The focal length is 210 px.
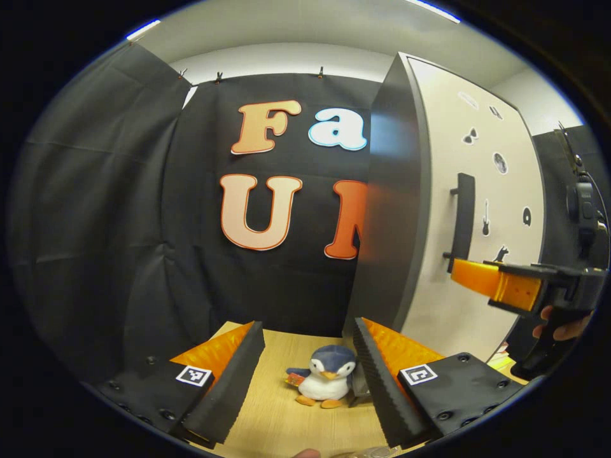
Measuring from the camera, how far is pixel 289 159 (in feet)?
2.389

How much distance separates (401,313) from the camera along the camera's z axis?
0.247m

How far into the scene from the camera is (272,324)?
29.23 inches

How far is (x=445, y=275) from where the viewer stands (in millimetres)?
228

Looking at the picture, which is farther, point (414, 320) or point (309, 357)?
point (309, 357)

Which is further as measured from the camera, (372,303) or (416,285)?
(372,303)

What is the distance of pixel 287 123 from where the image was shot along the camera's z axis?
736 mm

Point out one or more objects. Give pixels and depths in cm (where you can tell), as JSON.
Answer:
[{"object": "wooden table", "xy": [283, 420]}, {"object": "handle", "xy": [463, 219], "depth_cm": 20.5}, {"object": "tall cabinet", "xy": [391, 209], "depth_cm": 35.3}, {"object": "plush penguin", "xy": [325, 381], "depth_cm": 32.8}]

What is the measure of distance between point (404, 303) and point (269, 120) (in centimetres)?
85.5

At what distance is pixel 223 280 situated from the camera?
2.467ft

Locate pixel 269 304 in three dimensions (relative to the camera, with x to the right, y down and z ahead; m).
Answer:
(-0.140, 0.332, 0.734)

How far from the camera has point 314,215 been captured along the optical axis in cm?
71.4

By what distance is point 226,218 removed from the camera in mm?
735

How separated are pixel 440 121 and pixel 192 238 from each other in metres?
0.891

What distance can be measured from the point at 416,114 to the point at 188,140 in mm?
898

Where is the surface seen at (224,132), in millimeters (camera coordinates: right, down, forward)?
(-352, -476, 743)

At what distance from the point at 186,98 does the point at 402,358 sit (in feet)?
4.266

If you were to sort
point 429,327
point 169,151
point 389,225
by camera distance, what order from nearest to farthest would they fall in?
point 429,327, point 389,225, point 169,151
